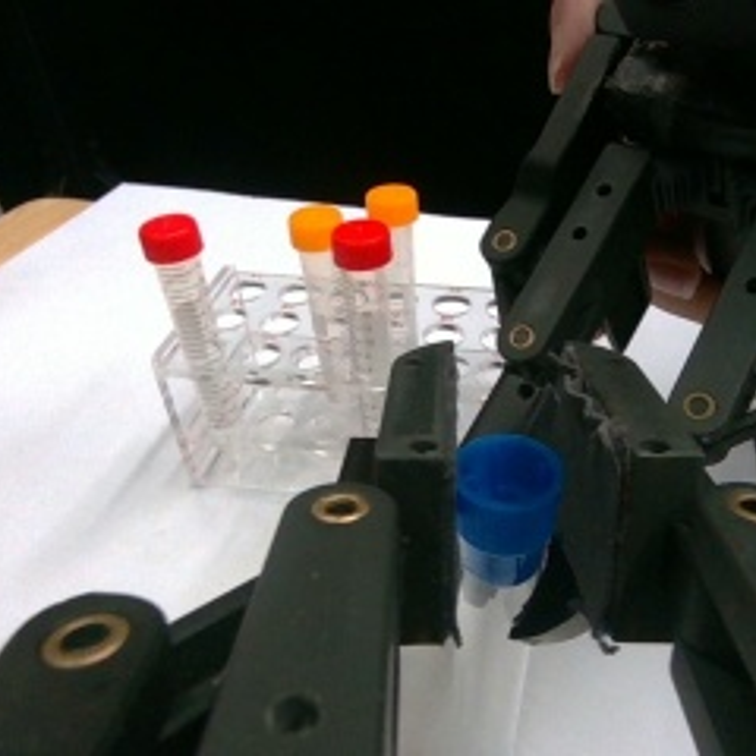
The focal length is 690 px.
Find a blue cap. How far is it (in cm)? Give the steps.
Position in the image: (511, 470)
Edges: (510, 436), (510, 584)
Apparent size = 584 − 436 = 148 px
Physical size ≈ 2.1 cm
Depth = focal length × physical size ÷ apparent size = 690 × 2.1 ÷ 148 = 9.8 cm
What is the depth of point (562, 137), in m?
0.144
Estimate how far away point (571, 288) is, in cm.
13.4
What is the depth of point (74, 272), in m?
0.470
